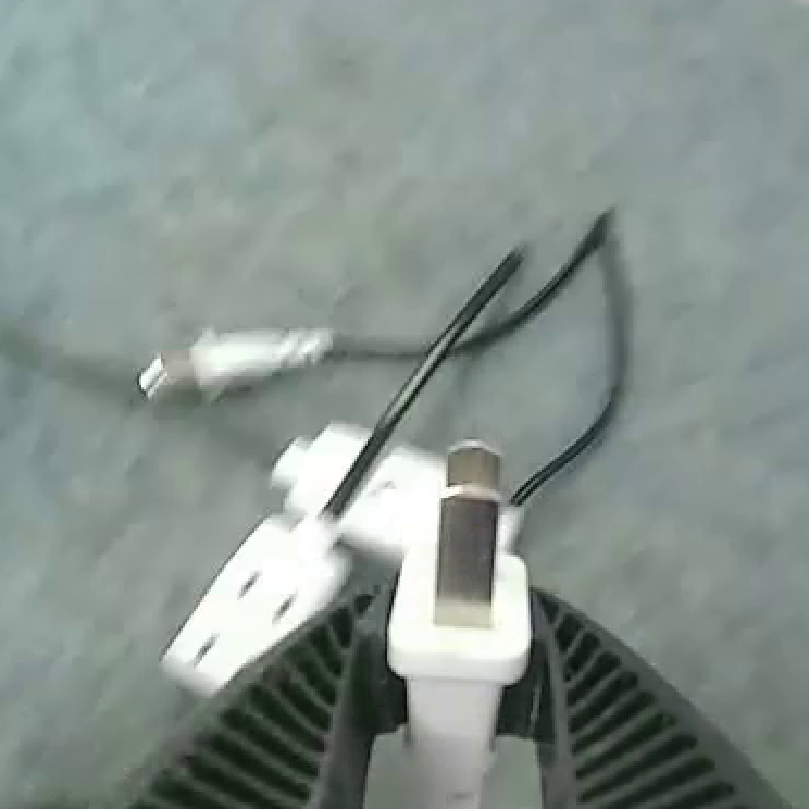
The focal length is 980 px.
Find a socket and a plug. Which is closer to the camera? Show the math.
Socket: at (246, 596), depth ≈ 28.1 cm
Plug: at (455, 559), depth ≈ 11.4 cm
Comparison: 11.4 < 28.1
Answer: plug
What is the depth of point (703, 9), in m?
0.441
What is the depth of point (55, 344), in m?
0.313
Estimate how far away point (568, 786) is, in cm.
9.3
